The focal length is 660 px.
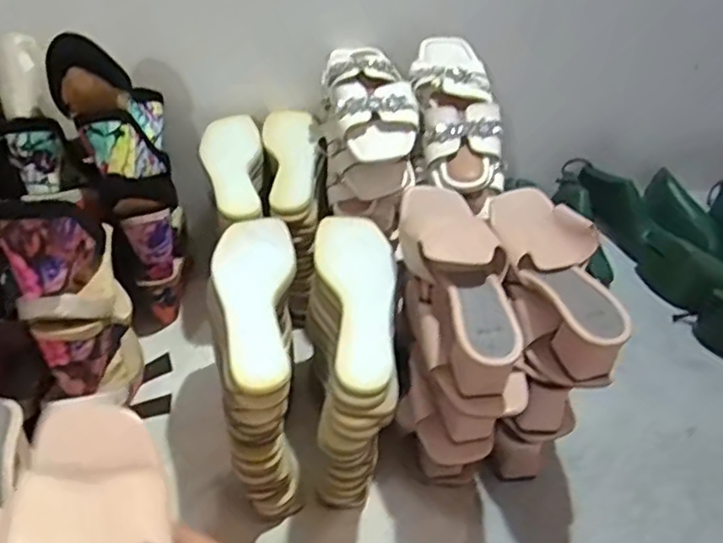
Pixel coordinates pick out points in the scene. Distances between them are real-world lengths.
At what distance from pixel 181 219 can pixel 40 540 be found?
2.102 ft

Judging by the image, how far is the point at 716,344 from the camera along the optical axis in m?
0.861

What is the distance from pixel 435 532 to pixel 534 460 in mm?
133

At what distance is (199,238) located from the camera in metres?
1.019

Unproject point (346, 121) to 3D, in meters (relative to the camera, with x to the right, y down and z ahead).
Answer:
(-0.018, -0.172, 0.765)

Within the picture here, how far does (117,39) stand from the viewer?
4.456ft

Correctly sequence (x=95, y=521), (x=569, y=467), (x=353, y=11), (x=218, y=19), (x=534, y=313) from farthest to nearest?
(x=218, y=19) > (x=353, y=11) > (x=569, y=467) > (x=534, y=313) > (x=95, y=521)

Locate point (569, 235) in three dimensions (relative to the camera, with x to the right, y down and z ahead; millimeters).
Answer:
(207, -36, 658)

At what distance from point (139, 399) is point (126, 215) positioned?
0.229 metres

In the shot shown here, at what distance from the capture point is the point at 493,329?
1.913ft

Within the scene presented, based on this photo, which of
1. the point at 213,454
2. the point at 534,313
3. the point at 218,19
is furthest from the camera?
the point at 218,19

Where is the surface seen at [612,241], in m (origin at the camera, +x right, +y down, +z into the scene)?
(0.378, -0.045, 0.998)

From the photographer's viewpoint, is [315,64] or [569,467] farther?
[315,64]

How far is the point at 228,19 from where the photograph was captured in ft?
3.941

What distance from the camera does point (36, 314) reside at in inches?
22.84

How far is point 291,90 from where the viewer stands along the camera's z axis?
110.9cm

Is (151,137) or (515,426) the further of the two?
(151,137)

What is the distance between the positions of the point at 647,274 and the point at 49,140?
31.80 inches

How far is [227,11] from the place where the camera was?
1.192 meters

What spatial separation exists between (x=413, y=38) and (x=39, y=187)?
54.6 cm

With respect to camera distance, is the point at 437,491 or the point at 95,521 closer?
the point at 95,521

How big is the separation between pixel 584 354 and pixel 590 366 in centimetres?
1.4

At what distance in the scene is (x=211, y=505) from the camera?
787mm
